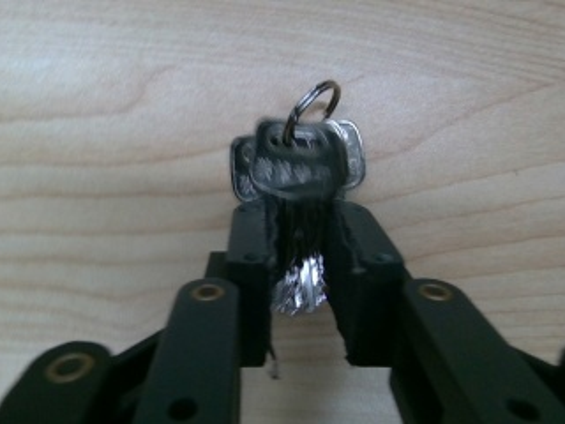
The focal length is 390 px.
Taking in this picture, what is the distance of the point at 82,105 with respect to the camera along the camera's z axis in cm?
10.4

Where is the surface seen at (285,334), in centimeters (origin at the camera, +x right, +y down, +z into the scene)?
(0.1, 3.6, 11.3)

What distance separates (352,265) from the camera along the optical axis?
0.074 meters

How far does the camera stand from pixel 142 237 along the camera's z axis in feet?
0.354

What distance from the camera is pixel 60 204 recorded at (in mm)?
105

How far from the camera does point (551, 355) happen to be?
120 mm

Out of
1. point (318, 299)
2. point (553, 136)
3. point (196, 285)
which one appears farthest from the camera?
point (553, 136)

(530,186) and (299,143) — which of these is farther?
(530,186)

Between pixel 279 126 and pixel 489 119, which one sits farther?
pixel 489 119

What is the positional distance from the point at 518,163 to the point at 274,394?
3.90 inches

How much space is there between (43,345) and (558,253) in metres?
0.155

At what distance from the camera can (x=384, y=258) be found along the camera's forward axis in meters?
0.073

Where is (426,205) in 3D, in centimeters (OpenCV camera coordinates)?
(4.2, -0.2, 11.3)

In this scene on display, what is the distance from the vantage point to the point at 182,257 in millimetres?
109

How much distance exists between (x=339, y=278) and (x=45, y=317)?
3.40 inches

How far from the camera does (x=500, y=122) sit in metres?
0.113

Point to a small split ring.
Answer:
(313,99)

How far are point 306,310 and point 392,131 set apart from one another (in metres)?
0.056
